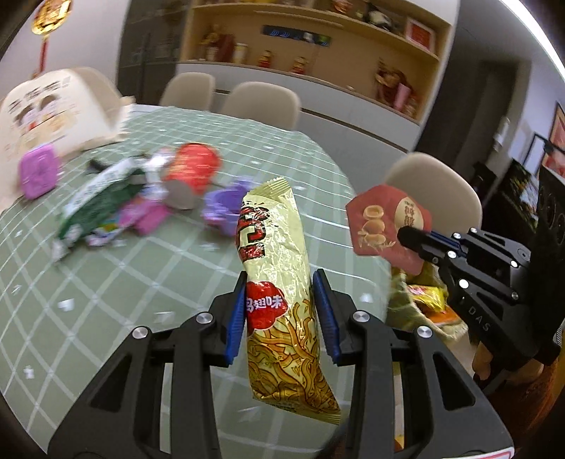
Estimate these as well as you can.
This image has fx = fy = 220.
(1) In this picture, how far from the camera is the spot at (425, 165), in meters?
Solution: It's roughly 0.548 meters from the lens.
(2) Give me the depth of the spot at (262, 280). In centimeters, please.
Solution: Approximately 10.4 centimeters.
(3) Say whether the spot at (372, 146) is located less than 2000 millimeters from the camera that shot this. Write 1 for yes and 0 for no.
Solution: 1
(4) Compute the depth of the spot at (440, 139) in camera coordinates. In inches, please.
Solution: Depth: 84.1 inches.
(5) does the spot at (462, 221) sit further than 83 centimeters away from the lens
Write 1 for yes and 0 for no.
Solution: 0
